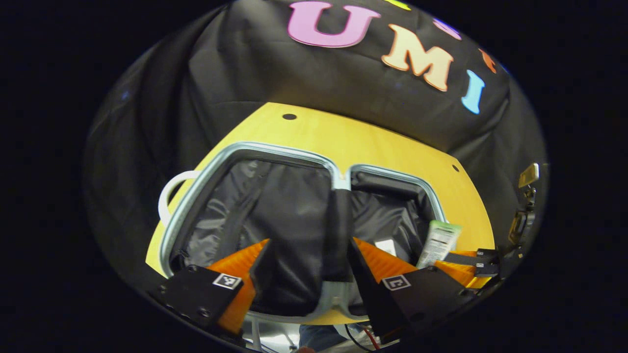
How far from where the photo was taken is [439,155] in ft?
2.07

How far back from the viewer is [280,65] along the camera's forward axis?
0.44 metres

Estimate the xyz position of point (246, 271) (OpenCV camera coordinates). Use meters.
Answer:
(-0.047, 0.073, 0.084)

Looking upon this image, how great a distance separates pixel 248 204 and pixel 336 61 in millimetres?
591

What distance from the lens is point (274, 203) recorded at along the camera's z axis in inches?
10.09

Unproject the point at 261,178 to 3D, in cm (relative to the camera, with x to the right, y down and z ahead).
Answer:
(-9.8, -0.2, 28.5)

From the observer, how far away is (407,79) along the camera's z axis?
0.41m

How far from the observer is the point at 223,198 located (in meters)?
0.24

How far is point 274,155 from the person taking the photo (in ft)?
0.99

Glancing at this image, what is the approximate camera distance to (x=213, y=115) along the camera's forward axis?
1.999ft

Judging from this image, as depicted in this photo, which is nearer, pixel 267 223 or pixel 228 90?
pixel 267 223

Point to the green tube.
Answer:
(439, 242)

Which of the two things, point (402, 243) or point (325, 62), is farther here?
point (325, 62)

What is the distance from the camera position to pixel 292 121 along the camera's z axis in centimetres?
52.3

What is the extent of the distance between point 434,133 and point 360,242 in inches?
31.75

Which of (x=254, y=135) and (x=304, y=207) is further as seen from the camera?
(x=254, y=135)

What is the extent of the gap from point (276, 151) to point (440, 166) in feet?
2.27

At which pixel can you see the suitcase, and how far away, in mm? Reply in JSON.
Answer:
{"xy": [206, 181], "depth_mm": 224}

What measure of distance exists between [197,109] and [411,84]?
967mm
